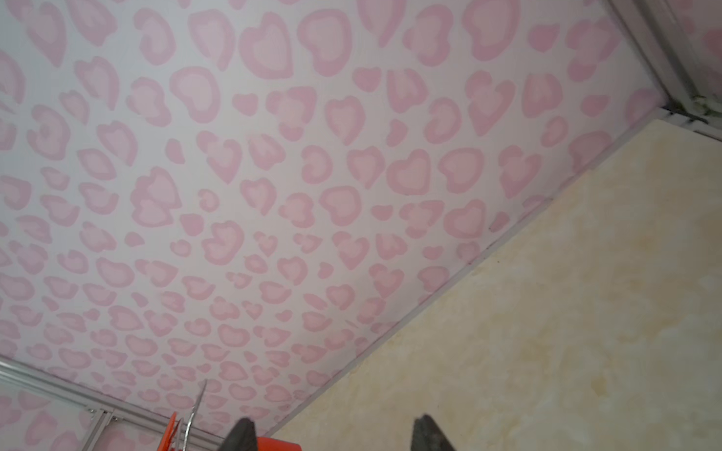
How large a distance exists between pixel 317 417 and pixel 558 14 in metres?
0.774

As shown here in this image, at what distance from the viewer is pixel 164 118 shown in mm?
475

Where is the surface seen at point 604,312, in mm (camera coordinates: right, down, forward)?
(274, 95, 395)

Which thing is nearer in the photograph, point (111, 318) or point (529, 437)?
point (529, 437)

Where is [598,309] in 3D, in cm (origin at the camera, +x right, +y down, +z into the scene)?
(27.2, 9.2, 40.2)

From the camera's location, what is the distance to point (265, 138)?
49.7cm

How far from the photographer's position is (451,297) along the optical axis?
0.591 meters

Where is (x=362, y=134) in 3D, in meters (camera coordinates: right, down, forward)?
(0.000, -0.125, 0.503)

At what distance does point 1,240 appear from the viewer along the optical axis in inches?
21.73

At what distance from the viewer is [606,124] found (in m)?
0.518

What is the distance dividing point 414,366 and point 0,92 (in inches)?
29.71

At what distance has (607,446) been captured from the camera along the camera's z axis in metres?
0.327

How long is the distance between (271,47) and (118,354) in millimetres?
725

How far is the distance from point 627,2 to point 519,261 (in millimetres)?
312

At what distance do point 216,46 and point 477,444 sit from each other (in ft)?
1.949

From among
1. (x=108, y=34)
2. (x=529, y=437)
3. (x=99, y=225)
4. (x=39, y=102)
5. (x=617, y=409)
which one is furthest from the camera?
(x=99, y=225)

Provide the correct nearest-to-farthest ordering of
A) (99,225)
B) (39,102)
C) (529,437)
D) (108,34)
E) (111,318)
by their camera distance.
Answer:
(529,437), (108,34), (39,102), (99,225), (111,318)

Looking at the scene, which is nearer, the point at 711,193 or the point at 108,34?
the point at 711,193

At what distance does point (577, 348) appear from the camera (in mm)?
397

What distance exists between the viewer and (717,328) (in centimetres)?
32.1

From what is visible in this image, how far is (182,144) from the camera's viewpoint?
496mm

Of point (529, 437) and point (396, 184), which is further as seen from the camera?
point (396, 184)

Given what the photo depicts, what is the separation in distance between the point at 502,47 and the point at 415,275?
1.183 ft
